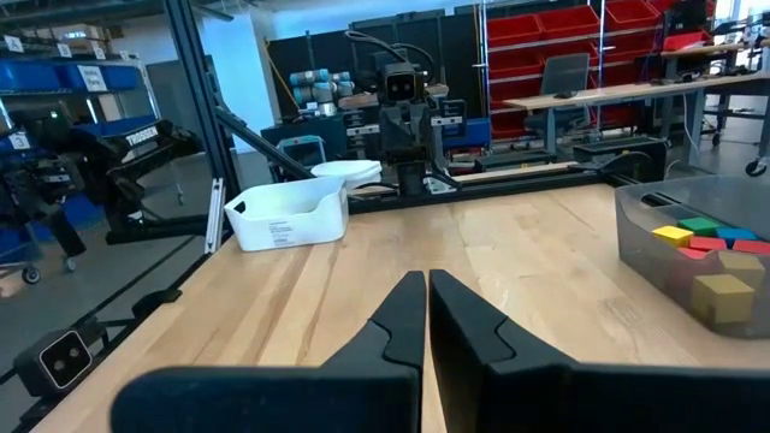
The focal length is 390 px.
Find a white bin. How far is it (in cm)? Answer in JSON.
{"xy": [273, 223], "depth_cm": 63.4}
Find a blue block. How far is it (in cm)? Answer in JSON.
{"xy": [734, 235], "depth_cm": 41.4}
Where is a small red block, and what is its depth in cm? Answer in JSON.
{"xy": [702, 242], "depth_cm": 41.0}
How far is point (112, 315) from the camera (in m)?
2.26
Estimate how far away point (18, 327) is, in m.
2.25
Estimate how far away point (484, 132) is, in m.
3.55
